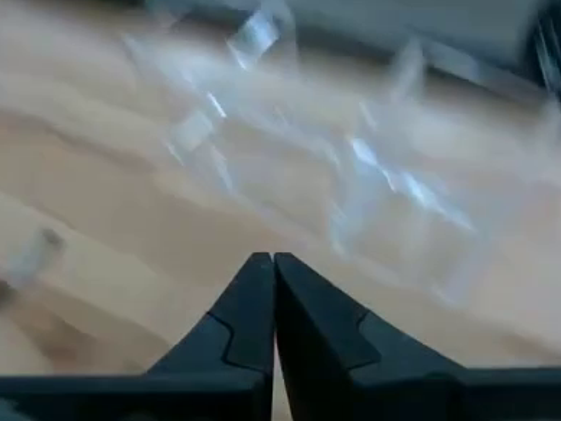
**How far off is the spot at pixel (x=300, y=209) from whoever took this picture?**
Close to 25.3 centimetres.

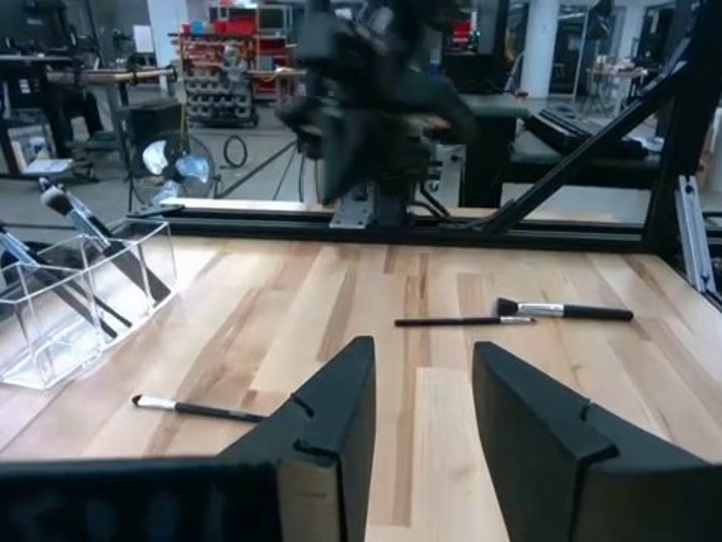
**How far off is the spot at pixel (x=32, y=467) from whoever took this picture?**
Close to 3.7 centimetres.

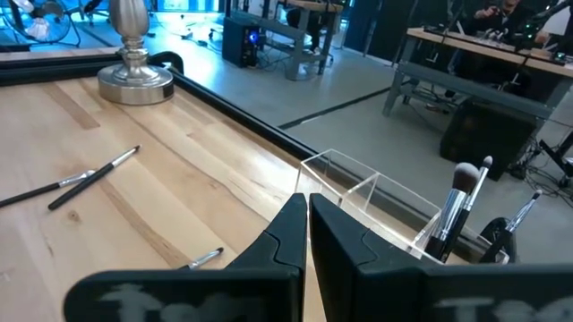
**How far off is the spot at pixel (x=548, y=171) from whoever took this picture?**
Close to 245.5 centimetres.

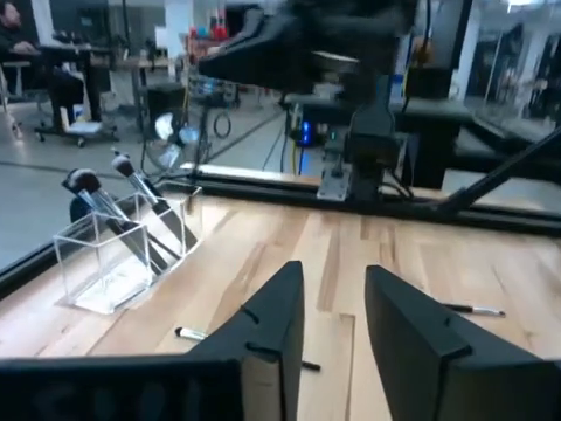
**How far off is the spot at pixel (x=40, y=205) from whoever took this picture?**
Close to 268.5 centimetres.

